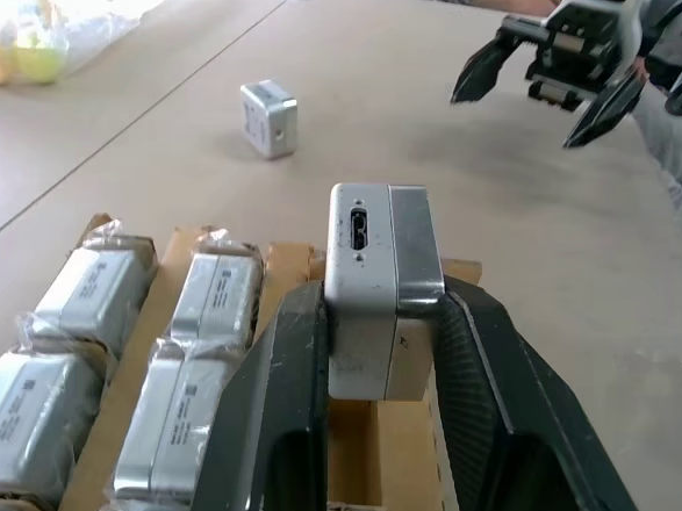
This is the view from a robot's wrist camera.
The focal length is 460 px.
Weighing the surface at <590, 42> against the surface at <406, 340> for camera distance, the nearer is the surface at <406, 340>.
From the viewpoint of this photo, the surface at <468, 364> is 69 mm away.
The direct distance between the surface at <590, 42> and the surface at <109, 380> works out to 326 mm.
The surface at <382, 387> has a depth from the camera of 104 mm.
